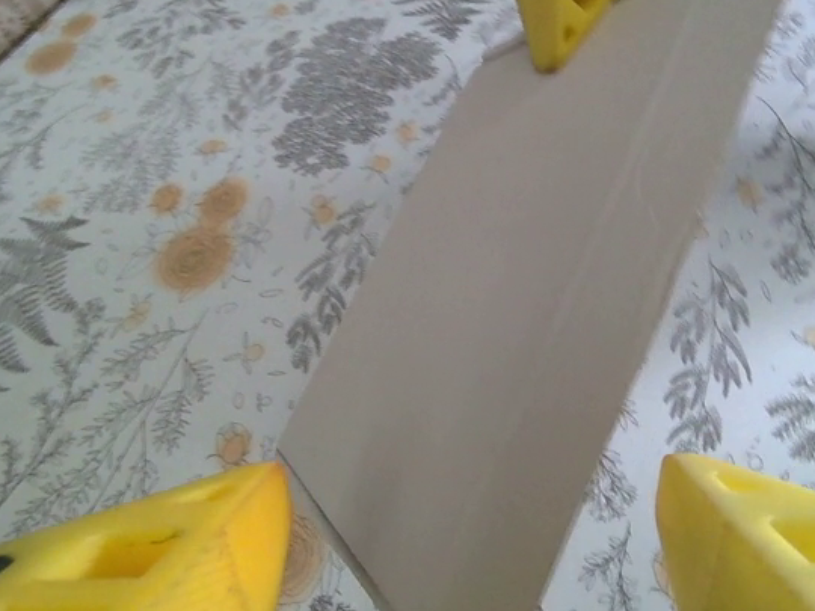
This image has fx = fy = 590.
**Question:** How far to go forward till I'm level with the paper box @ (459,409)? (Unit: millimeters)
**Answer:** 53 mm

**Question:** How far across, left or right, is the paper box from the jaws? (Unit: millimeters)
**Answer:** left by 3 mm

